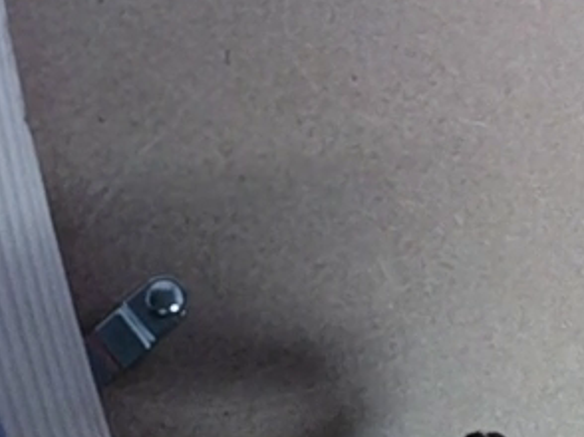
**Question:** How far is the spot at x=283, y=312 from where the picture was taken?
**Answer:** 12.2 centimeters

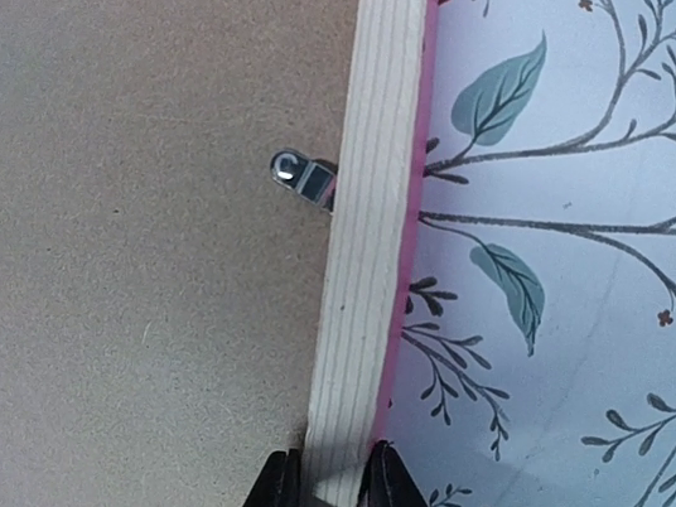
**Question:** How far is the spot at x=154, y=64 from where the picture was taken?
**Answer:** 10.6 centimeters

